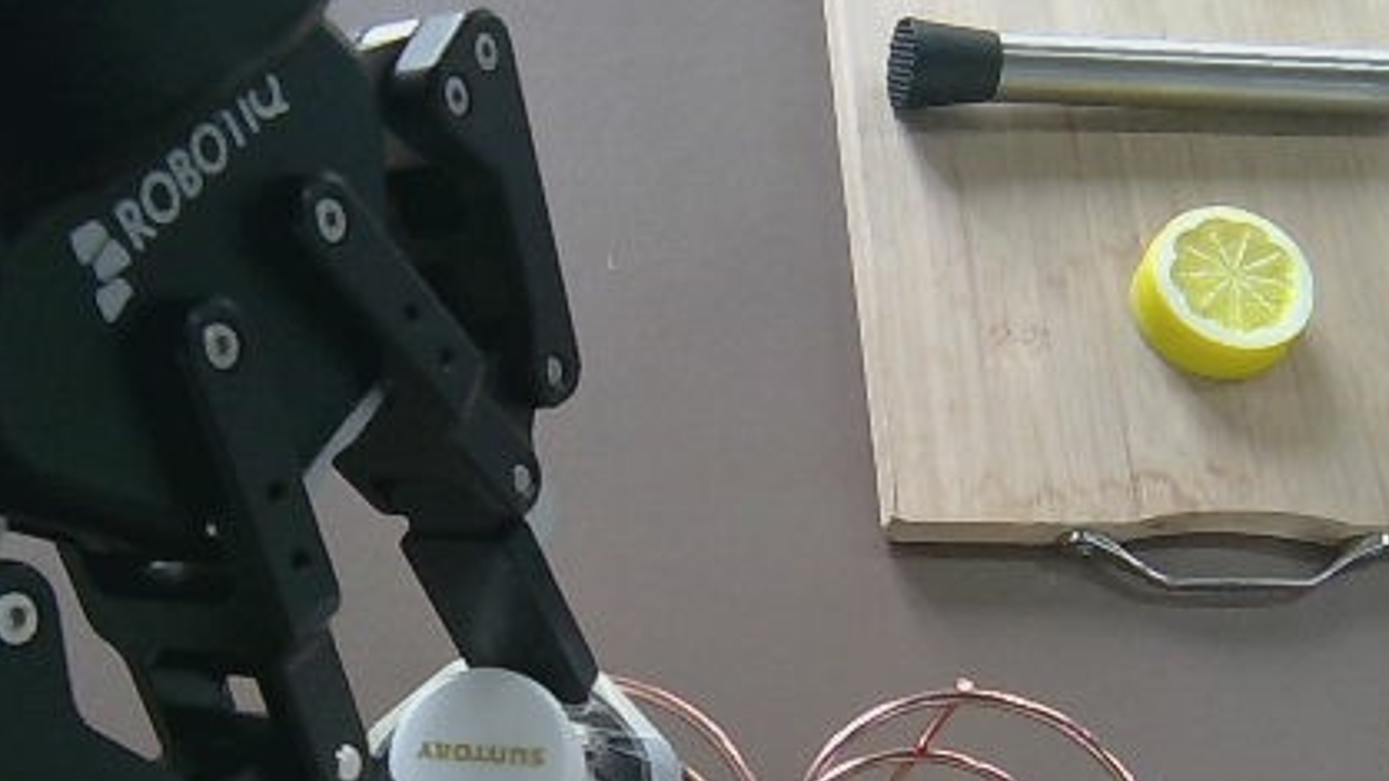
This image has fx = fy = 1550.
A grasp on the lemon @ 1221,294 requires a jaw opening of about 0.061 metres.
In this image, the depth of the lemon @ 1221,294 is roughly 0.537 metres.
